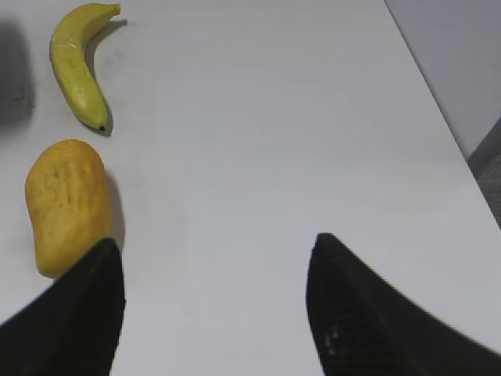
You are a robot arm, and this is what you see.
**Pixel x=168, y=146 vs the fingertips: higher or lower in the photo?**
In the photo, pixel x=168, y=146 appears higher than the fingertips.

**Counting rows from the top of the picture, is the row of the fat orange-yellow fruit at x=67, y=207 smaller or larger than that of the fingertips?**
The row number is smaller for the fat orange-yellow fruit at x=67, y=207.

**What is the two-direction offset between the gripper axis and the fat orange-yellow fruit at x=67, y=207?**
It's 10.6 cm to the left and 8.2 cm down.

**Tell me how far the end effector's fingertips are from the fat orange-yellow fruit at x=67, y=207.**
About 23.8 cm straight-line.

